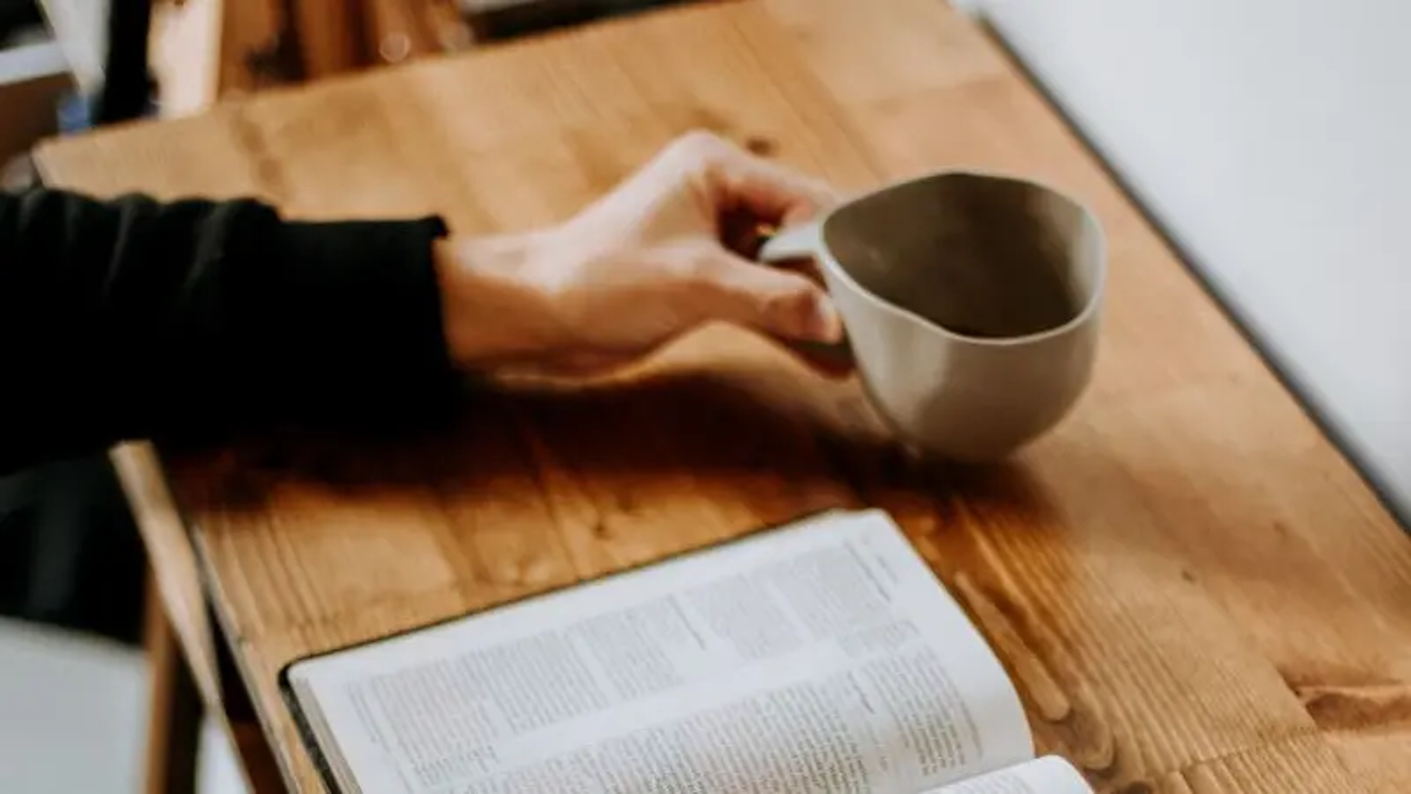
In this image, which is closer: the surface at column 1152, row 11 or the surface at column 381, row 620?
The surface at column 381, row 620.
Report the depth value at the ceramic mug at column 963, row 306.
33.7 inches.
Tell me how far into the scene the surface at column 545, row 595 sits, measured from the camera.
31.5 inches.
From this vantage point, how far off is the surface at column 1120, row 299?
35.7 inches.
